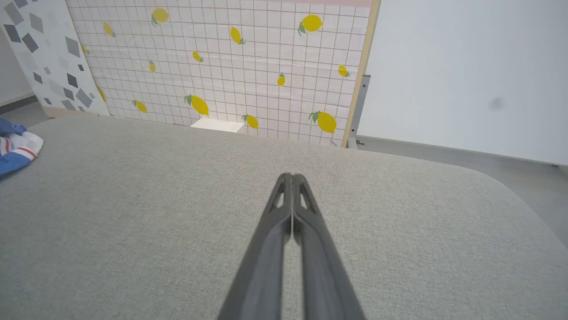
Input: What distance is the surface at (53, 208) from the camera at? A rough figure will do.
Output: Maybe 0.28 m.
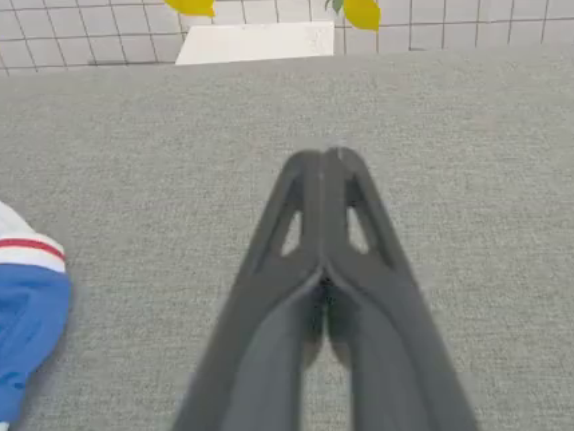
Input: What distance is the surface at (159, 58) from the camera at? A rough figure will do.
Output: Maybe 1.00 m.
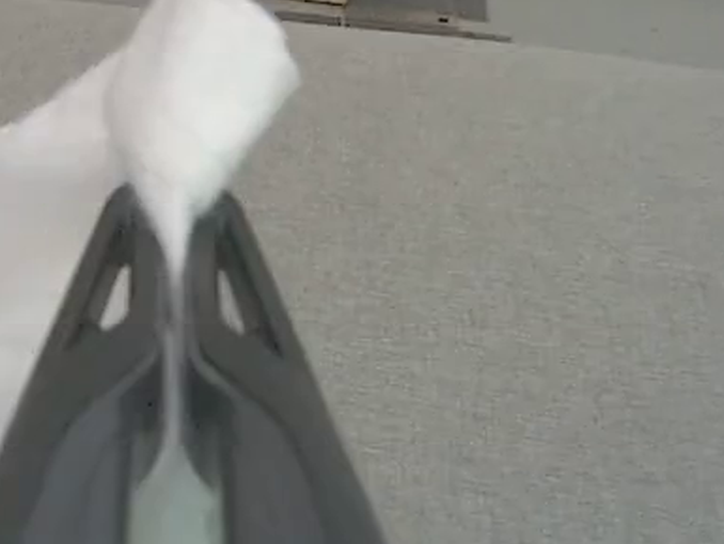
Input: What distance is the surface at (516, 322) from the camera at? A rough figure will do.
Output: Maybe 0.37 m.
